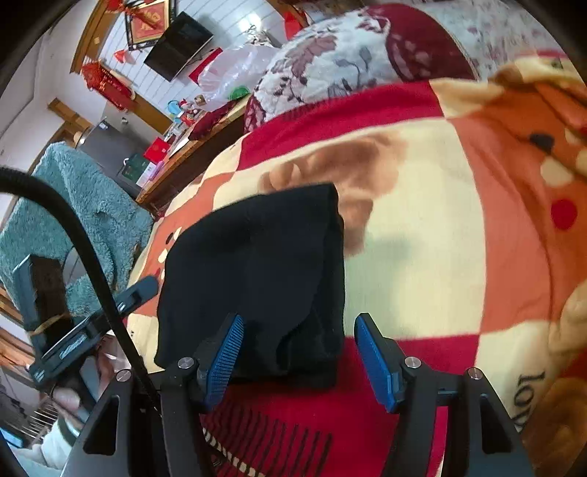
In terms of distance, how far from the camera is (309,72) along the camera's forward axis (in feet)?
1.06

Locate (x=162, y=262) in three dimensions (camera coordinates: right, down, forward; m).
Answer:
(-0.265, 0.004, 0.397)

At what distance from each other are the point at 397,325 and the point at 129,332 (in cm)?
51.3

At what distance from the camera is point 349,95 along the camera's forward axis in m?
0.25

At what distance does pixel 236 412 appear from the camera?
162 millimetres

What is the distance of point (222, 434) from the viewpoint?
157 mm

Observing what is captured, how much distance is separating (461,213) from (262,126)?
0.33 metres

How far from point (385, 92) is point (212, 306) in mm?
323

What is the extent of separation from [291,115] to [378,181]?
0.22m

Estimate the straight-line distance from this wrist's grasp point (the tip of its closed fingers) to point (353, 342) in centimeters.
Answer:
4.5

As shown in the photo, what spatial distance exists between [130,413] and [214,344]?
0.157ft

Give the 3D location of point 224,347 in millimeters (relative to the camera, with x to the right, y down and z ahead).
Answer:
(-30, 37, 88)

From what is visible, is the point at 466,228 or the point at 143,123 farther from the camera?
the point at 143,123

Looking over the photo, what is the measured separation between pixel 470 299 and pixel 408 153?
141 millimetres

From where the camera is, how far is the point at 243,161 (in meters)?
0.34

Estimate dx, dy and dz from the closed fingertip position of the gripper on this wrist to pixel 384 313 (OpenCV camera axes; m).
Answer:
(0.059, -0.001, 0.012)

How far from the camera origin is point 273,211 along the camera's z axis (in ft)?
0.48

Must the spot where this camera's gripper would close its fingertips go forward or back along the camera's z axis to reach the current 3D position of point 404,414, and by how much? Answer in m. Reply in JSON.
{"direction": "back", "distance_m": 0.078}

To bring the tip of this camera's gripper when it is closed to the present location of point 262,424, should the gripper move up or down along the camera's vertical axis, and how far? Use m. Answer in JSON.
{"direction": "down", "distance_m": 0.094}

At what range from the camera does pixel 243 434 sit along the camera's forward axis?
0.15 m

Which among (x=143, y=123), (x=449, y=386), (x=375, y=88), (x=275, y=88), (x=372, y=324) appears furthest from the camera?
(x=143, y=123)

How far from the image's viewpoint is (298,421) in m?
0.13

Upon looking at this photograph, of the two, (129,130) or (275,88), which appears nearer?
(275,88)

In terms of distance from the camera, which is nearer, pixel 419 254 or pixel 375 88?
pixel 419 254

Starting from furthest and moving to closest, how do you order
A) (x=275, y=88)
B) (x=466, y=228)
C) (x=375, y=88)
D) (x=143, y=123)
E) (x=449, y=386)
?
(x=143, y=123) → (x=275, y=88) → (x=375, y=88) → (x=466, y=228) → (x=449, y=386)

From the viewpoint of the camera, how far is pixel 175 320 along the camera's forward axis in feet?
0.57

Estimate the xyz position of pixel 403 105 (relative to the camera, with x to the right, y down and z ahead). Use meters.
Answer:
(0.140, -0.202, 0.219)
